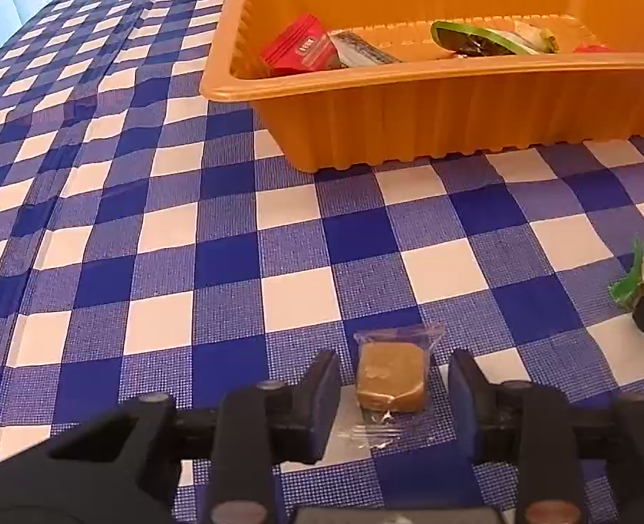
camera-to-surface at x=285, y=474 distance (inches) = 6.1
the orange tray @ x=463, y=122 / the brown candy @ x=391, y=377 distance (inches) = 5.1
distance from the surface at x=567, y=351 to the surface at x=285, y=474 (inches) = 4.1
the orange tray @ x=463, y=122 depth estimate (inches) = 9.1
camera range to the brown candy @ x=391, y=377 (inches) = 6.3
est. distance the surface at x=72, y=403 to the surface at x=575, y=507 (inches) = 7.0
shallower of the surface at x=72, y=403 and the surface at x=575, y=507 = surface at x=575, y=507
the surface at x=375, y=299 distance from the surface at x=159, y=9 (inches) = 16.7
